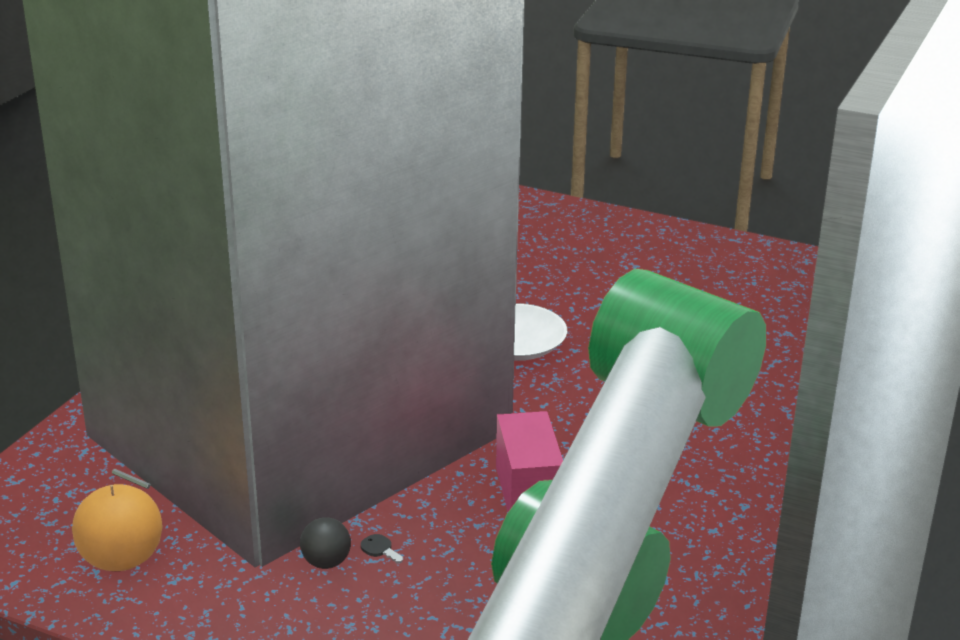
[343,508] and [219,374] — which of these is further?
[343,508]

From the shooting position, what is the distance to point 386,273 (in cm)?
127.6

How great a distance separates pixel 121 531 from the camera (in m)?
1.259

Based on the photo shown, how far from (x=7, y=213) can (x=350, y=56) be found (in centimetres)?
250.1

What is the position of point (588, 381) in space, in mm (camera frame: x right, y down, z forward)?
(114, 65, 1570)

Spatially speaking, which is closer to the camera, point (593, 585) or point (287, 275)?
point (593, 585)

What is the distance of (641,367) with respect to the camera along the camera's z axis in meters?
0.975

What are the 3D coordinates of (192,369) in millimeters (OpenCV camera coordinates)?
(-242, 42, 1260)

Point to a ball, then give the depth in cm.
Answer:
[325,543], 127.8 cm

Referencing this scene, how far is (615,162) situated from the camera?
373.6cm

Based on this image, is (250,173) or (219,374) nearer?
(250,173)

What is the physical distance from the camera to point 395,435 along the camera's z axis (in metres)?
1.366

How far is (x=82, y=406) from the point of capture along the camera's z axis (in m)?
1.457

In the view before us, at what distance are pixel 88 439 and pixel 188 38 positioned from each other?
1.743 feet

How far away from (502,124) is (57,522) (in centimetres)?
53.9

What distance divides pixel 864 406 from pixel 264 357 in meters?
0.497

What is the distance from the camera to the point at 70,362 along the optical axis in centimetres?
289.6

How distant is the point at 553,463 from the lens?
1339 millimetres
